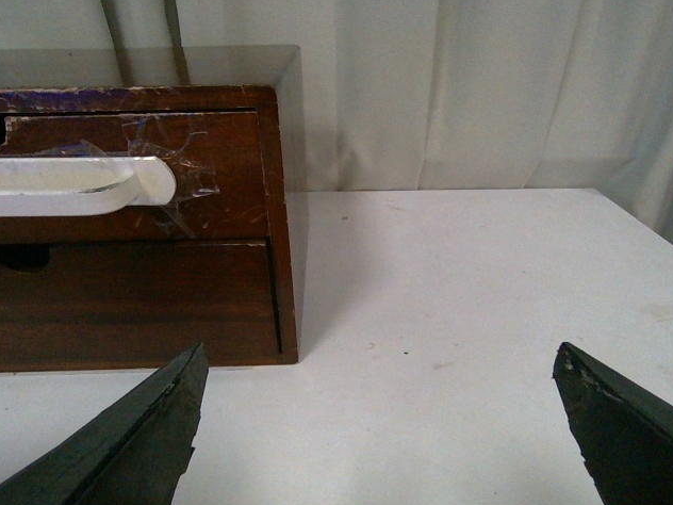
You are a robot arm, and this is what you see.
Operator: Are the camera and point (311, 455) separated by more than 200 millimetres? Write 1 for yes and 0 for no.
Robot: 1
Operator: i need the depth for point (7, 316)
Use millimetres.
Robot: It's about 307 millimetres away.
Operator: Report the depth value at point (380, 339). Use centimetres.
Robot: Approximately 37.5 centimetres.
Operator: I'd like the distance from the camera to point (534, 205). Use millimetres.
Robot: It's roughly 611 millimetres from the lens.
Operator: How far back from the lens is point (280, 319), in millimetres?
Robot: 317 millimetres from the camera.
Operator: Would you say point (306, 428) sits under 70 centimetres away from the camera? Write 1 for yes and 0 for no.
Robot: 1
